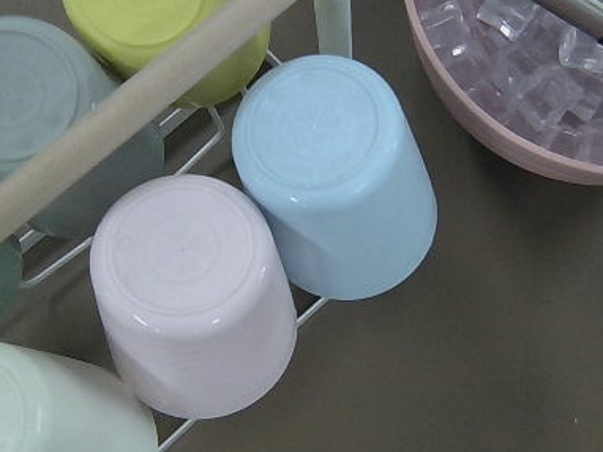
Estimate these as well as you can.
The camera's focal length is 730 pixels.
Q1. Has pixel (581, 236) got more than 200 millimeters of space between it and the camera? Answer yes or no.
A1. Yes

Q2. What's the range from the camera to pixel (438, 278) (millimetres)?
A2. Approx. 382 millimeters

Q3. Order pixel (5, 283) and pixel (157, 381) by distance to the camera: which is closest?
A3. Pixel (157, 381)

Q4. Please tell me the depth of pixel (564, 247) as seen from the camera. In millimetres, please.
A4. Approx. 383 millimeters

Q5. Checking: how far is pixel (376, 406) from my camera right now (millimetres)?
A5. Approx. 368 millimeters

